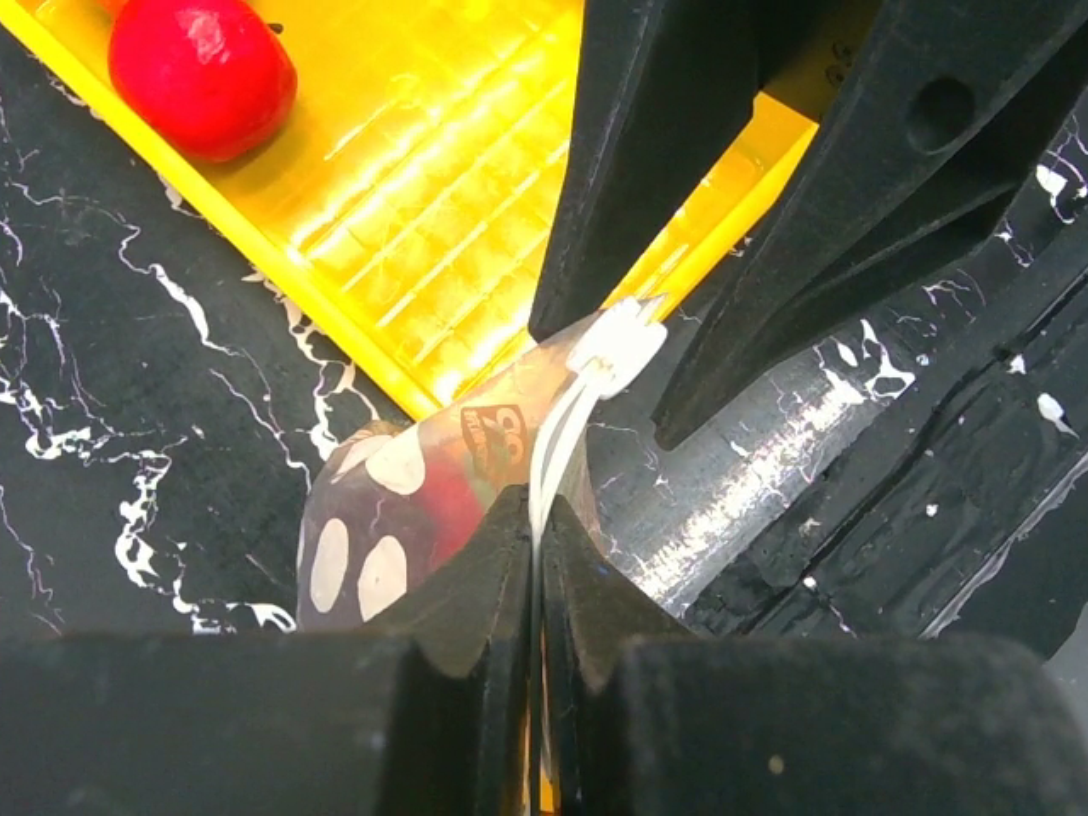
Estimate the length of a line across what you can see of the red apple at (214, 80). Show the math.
Real size ≈ 7.8 cm
Endpoints: (113, 80), (296, 80)
Size in pixels = 296 - 113 = 183 px
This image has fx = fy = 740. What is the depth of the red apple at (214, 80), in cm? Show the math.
Depth = focal length · real size / size in pixels = 740 · 7.8 / 183 = 31.5 cm
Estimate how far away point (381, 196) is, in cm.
38.8
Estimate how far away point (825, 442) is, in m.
0.39
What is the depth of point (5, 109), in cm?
38.2
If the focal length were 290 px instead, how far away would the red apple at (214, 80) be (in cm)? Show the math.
Depth = focal length · real size / size in pixels = 290 · 7.8 / 183 = 12.4 cm
